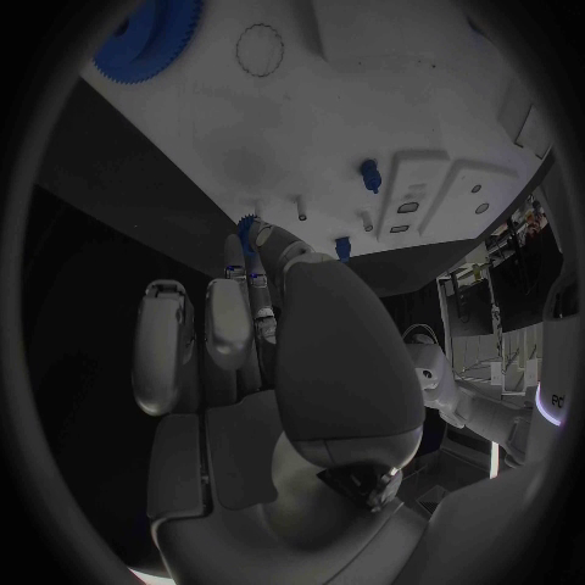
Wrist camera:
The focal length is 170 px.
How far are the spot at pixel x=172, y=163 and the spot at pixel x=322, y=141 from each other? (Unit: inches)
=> 4.4 in
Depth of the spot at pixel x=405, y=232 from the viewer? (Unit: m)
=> 0.176 m
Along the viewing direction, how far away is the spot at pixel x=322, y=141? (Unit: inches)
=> 3.7 in
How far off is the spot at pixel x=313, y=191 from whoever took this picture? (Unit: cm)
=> 13.6 cm
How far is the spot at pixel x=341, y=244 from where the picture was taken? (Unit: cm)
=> 20.4 cm
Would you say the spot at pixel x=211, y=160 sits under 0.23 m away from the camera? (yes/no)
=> yes
